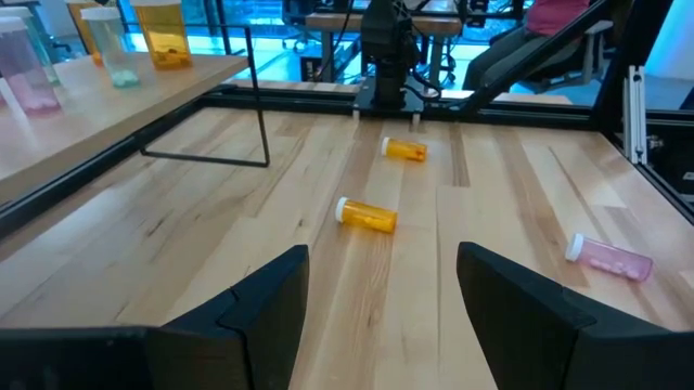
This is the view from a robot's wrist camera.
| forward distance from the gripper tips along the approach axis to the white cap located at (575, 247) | 19.7 cm |
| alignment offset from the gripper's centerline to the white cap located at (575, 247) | 20.1 cm to the right / 10.0 cm down |
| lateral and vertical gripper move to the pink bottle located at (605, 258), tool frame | 22.3 cm to the right / 10.5 cm down |
